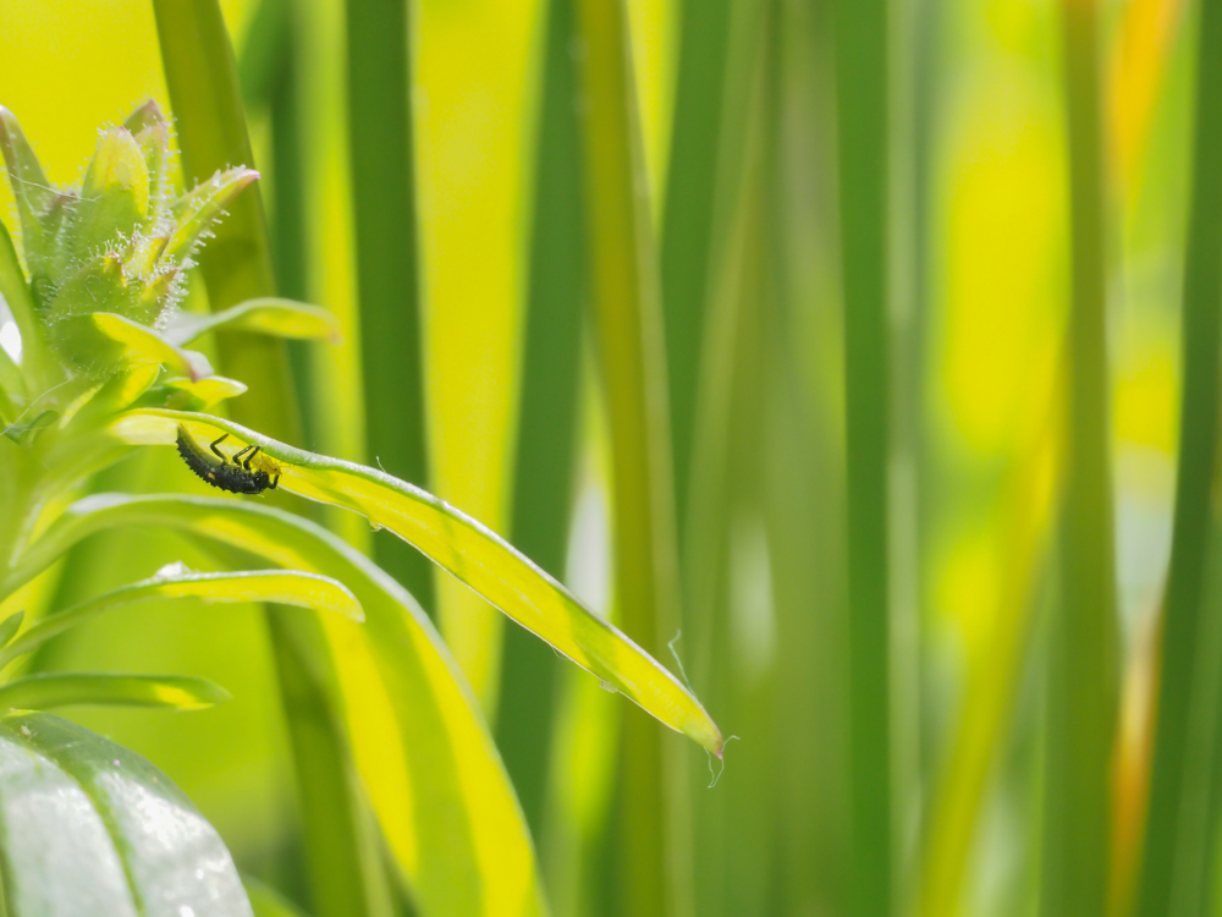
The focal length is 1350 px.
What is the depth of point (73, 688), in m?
0.095
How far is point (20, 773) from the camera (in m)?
0.085
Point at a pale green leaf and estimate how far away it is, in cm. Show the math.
Pixel: (460, 560)
Edges: (127, 413), (719, 731)
Size in the image = sqrt((719 - 127)**2 + (731 - 413)**2) = 672 px
Real size ~ 4.6 cm
Depth = focal length * real size / size in the image = 1350 * 4.6 / 672 = 9.2 cm
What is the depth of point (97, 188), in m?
0.093
